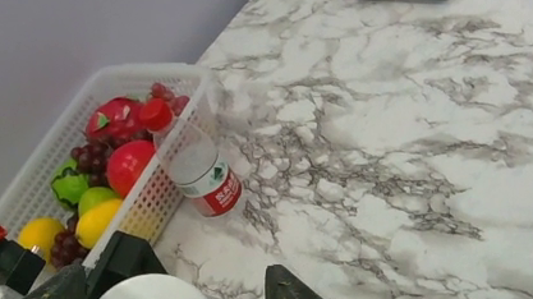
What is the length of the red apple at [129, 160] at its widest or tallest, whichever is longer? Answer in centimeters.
6.8 centimetres
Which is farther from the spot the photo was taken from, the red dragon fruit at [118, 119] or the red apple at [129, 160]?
The red dragon fruit
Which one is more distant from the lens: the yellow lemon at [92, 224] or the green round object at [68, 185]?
The green round object
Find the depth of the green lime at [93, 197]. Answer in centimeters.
65.4 centimetres
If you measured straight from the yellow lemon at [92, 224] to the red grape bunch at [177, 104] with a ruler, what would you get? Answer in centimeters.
19.5 centimetres
